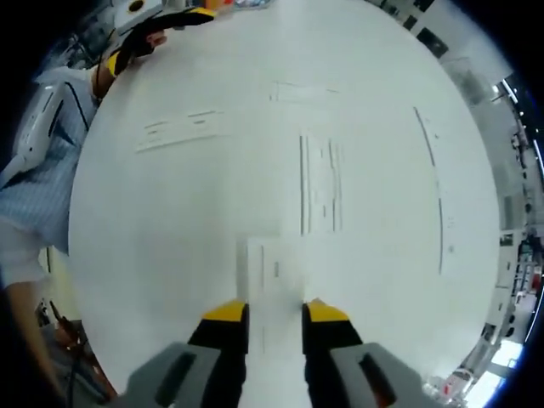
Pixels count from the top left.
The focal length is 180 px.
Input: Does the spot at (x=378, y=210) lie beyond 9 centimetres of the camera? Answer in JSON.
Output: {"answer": true}
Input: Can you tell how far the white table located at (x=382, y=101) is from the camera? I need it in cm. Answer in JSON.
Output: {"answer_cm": 19.7}
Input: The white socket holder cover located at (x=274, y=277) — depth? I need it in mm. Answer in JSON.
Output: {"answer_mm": 124}
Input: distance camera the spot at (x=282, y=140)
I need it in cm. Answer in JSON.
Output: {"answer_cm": 17.0}
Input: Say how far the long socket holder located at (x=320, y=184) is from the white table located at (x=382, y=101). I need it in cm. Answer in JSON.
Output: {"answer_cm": 19.6}
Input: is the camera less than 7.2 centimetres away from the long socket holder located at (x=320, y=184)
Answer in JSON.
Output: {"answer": false}
